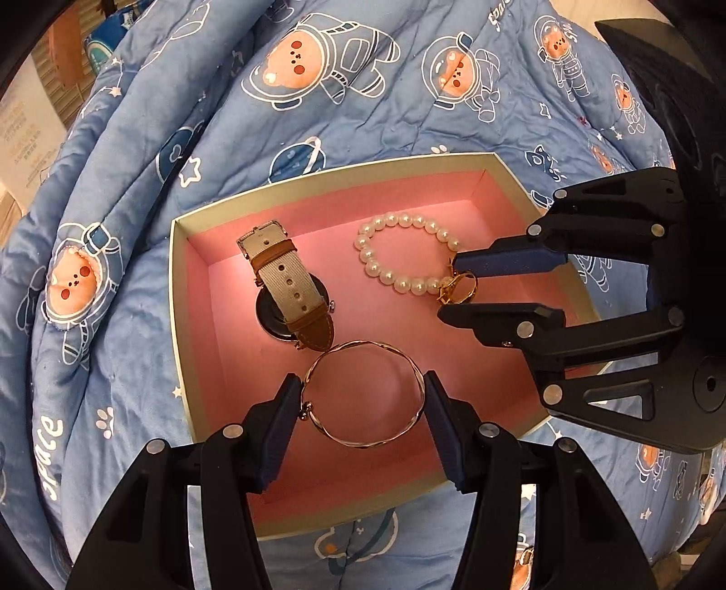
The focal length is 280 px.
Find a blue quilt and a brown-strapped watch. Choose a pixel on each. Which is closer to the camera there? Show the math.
Blue quilt: at (215, 99), depth ≈ 13.5 cm
Brown-strapped watch: at (268, 248), depth ≈ 9.6 cm
Compare the depths: 9.6 < 13.5
Closer: brown-strapped watch
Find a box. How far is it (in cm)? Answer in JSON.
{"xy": [230, 367], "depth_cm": 13.5}
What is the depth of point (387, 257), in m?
0.167
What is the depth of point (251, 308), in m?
0.149
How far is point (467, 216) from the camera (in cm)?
18.5
